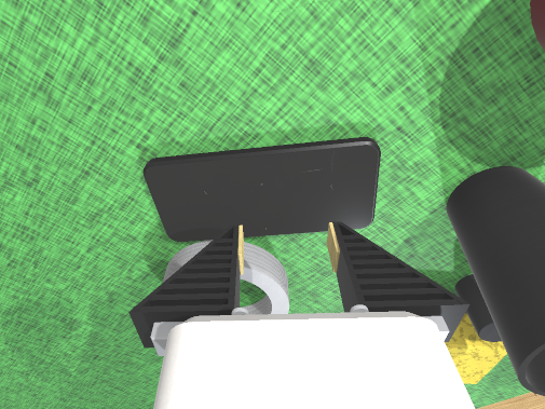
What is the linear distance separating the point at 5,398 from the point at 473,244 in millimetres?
575

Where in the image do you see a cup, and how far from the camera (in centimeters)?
(532, 275), 16.8 centimeters

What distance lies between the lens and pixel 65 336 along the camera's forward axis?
1.155 feet

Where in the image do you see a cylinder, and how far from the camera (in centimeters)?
[477, 309], 27.5 centimeters

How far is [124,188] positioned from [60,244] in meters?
0.085

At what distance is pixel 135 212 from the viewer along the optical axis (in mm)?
245

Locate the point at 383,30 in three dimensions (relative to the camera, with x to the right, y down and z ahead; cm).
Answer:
(5.4, -8.6, 17.1)

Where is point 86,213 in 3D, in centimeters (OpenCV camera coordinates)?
(-13.5, 0.6, 24.5)

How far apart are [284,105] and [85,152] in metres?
0.128

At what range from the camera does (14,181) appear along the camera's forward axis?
22.5 cm

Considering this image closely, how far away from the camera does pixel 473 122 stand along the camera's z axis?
205 mm

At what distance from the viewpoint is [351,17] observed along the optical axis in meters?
0.167

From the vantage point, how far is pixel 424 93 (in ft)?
0.633

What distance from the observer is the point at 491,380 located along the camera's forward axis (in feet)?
1.350

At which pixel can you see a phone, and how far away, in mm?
(267, 189), 223 mm

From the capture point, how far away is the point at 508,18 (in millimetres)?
170
